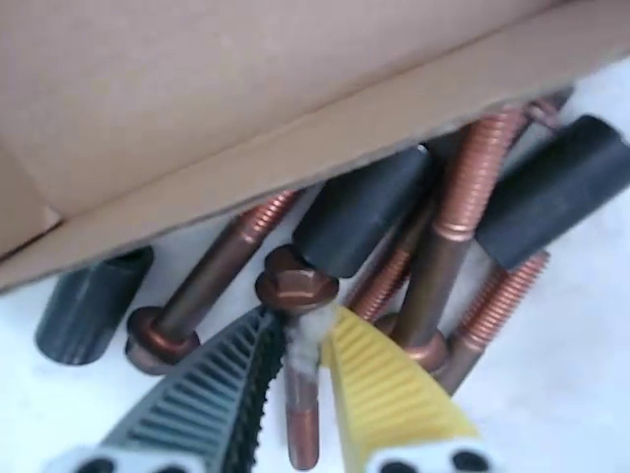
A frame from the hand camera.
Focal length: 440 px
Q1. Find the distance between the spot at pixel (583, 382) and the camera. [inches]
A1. It's about 5.2 inches away.

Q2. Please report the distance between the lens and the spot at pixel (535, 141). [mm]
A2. Roughly 106 millimetres from the viewpoint.

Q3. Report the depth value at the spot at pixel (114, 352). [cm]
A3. The camera is 13.2 centimetres from the spot at pixel (114, 352).

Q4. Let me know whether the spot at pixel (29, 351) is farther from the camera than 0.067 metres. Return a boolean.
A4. True

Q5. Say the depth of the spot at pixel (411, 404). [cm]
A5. Somewhere near 9.0 centimetres.

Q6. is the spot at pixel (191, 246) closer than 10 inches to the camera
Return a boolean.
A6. True

